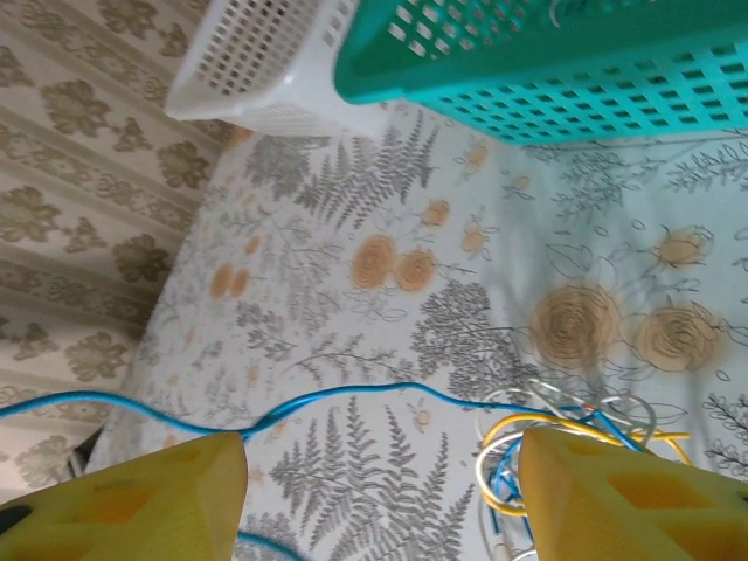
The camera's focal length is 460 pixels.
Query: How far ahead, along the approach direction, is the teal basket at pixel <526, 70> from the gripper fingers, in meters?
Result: 0.084 m.
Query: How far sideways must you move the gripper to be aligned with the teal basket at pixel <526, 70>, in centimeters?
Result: My estimate is 4.5 cm to the right.
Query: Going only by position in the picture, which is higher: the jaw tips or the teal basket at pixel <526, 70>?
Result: The teal basket at pixel <526, 70> is higher in the picture.
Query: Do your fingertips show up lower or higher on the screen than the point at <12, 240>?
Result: In the shot, the fingertips appear lower than the point at <12, 240>.
